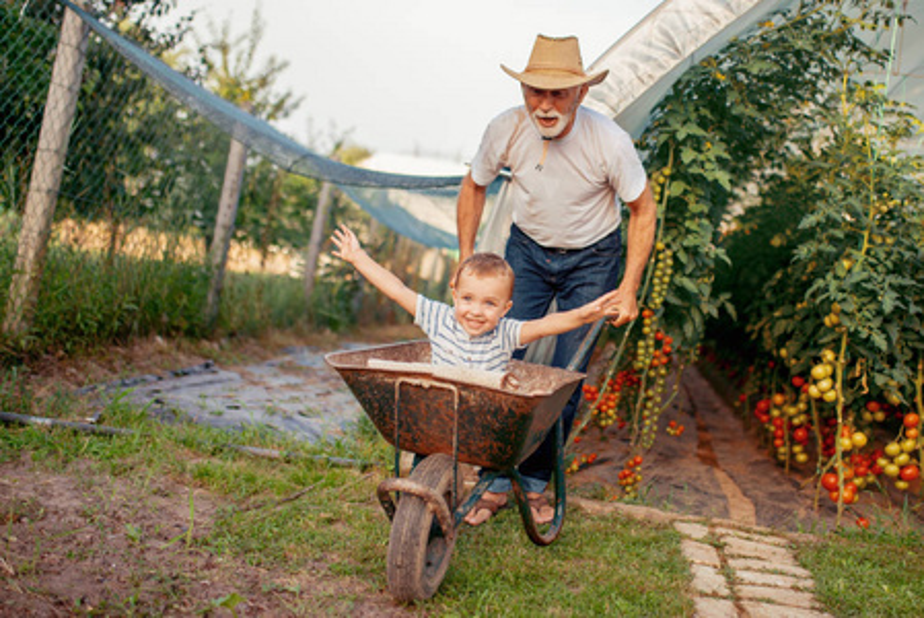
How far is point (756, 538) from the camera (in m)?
3.049
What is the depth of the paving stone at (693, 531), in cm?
304.7
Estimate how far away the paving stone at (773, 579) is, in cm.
262.5
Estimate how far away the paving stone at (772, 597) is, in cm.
249.0
